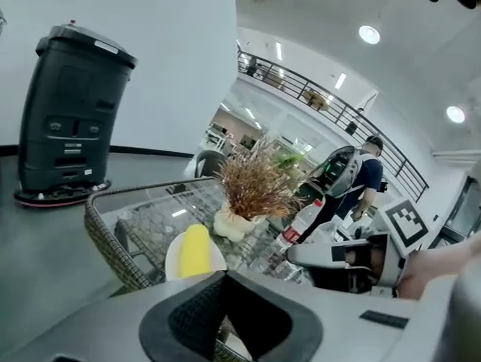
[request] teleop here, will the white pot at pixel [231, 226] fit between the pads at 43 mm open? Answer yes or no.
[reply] no
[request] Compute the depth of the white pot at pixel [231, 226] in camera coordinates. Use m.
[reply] 0.387
